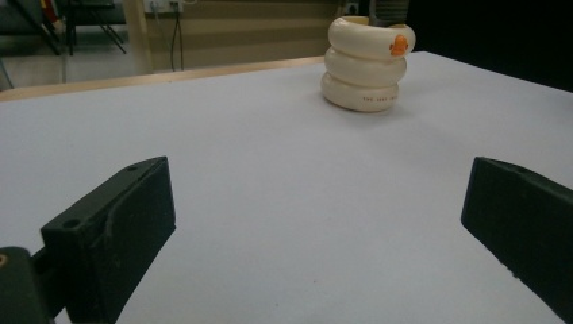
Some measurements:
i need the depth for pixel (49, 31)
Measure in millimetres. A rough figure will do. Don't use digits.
two thousand nine hundred twenty-six millimetres
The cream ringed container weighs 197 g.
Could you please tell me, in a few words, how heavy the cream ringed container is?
It weighs 197 g.
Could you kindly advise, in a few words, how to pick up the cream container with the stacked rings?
Grip its sides gently, keeping it upright.
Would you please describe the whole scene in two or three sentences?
A mostly empty white tabletop fills the view, with two dark gripper fingers at the left and right edges. A cream container shaped like stacked rings, with a small orange decoration, stands towards the far side and has something dark grey at its top. Beyond the table, parts of a room with cables and dark furniture legs can be seen.
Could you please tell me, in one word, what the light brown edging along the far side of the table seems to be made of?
Wood
